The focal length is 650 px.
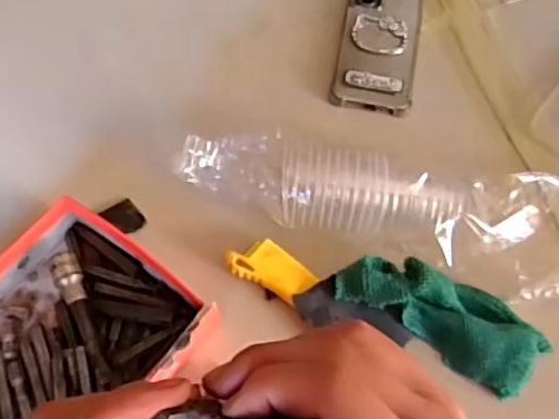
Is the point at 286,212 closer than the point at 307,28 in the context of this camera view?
Yes

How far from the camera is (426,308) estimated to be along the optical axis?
49.6 cm

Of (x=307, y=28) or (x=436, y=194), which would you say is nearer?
(x=436, y=194)

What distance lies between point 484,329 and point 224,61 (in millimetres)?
340

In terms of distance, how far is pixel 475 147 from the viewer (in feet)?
1.937

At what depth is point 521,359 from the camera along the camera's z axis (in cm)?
48.9

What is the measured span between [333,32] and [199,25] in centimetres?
13.1

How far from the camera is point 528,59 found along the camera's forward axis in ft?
2.073

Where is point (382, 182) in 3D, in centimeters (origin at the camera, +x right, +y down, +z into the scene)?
(8.1, -2.1, 50.2)

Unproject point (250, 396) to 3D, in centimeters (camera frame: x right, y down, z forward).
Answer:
(-0.9, 6.5, 22.3)

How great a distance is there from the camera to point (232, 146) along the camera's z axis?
1.739ft

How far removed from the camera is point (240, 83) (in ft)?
2.008

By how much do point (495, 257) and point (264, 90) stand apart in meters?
0.260

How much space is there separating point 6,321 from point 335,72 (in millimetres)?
354

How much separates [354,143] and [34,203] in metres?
0.280

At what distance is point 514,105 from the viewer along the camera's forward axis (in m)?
0.608

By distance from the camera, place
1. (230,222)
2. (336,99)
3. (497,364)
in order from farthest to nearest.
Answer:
(336,99), (230,222), (497,364)

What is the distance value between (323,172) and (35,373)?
259 millimetres

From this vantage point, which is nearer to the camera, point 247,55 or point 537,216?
point 537,216

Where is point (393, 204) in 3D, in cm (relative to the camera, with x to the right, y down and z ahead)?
(9.0, -0.4, 50.2)

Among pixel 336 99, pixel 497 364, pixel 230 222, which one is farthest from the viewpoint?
pixel 336 99

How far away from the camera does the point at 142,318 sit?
48.3 centimetres

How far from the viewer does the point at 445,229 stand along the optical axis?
0.495 m
